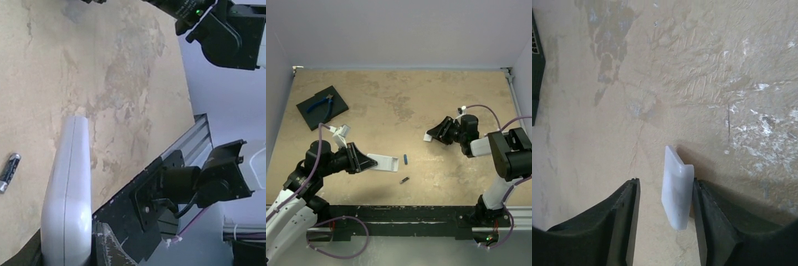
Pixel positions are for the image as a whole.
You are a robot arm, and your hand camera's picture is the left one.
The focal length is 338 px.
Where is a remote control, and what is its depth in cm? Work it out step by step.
Position in the image: (67, 209)
Opposite edges: (41, 224), (91, 224)
Size in pixels = 91 - 41 = 50 px
Physical size ≈ 1.6 cm
Depth = focal length * physical size / size in pixels = 338 * 1.6 / 50 = 10.8 cm
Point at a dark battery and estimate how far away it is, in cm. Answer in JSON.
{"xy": [7, 172], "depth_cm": 32.4}
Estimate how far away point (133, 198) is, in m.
0.51
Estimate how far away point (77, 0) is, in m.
0.44
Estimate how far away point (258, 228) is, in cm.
82.7
